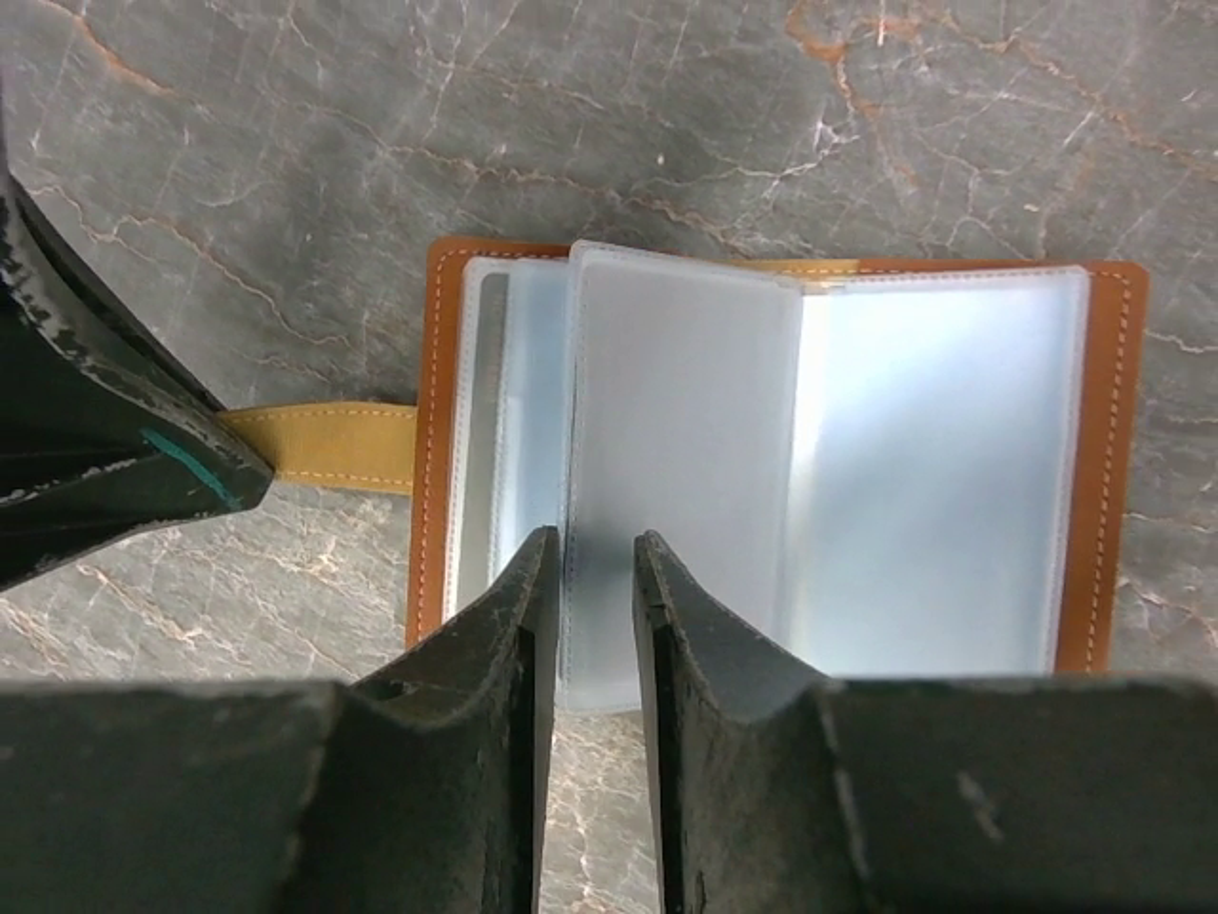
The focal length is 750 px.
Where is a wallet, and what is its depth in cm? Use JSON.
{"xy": [878, 448], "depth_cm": 16.8}
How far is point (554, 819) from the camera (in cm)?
19.3
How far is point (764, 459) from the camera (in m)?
0.17
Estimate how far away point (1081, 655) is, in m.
0.17
